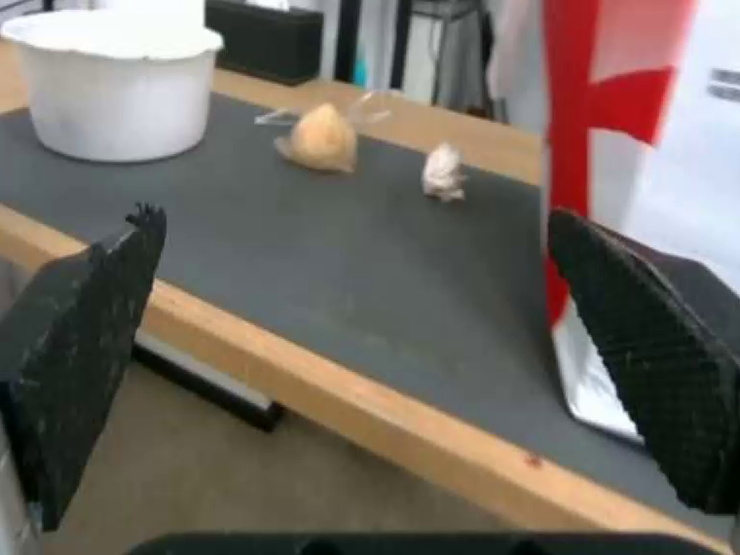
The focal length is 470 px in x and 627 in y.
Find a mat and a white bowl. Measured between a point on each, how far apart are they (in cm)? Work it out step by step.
Mat: pixel (295, 243), depth ≈ 41.9 cm
White bowl: pixel (116, 82), depth ≈ 45.4 cm
Gap across the image ≈ 21.0 cm
Depth gap = 45.4 - 41.9 = 3.5 cm
Straight-line distance = sqrt(gap across the image^2 + depth gap^2) = sqrt(21.0^2 + 3.5^2) = 21.3 cm
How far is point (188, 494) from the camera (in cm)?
116.4
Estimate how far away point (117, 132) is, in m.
0.478
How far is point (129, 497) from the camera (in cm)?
114.3
